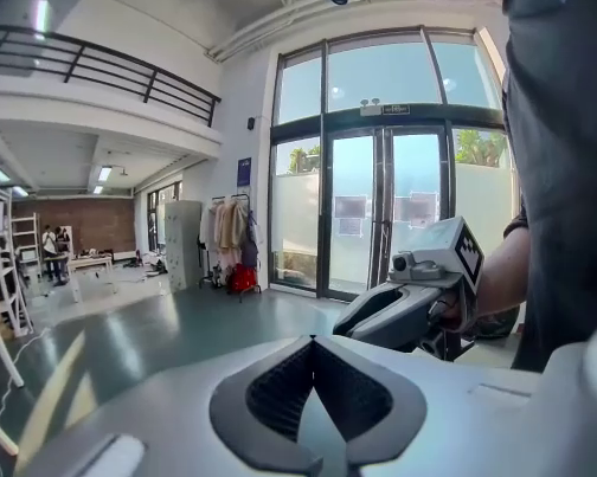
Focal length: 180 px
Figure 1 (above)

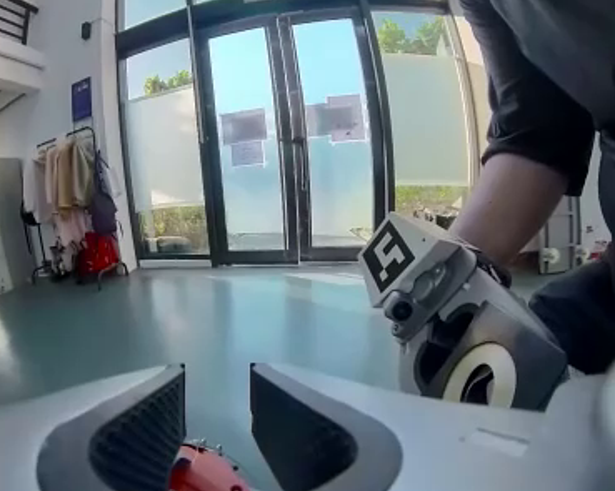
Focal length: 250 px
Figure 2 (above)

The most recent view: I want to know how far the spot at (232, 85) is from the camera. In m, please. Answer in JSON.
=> {"result_m": 2.11}
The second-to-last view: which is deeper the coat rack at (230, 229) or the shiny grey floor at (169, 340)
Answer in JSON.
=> {"result": "coat rack"}
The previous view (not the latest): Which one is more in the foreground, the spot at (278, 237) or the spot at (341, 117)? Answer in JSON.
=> {"result": "spot at (341, 117)"}
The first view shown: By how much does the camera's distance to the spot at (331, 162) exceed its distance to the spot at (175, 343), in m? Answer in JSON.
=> {"result_m": 1.03}
